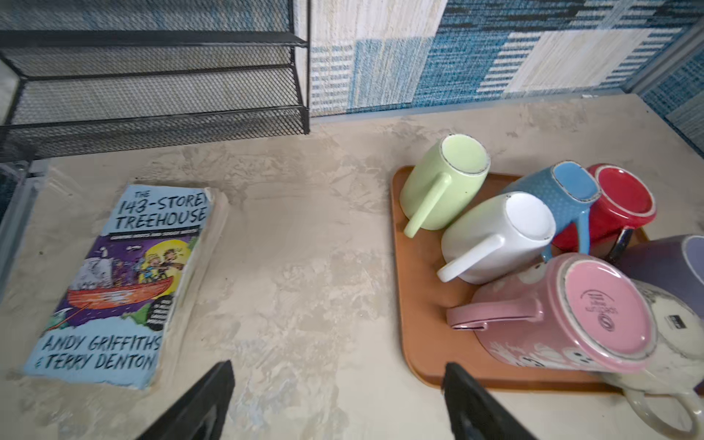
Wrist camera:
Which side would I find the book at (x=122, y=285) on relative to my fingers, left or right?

left

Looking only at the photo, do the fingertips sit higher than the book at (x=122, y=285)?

no

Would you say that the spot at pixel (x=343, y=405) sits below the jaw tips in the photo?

yes

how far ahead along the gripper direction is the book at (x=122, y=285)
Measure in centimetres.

13.9 cm

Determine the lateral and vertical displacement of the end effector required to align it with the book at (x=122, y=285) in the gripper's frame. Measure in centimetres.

left by 22.2 cm and down by 9.1 cm

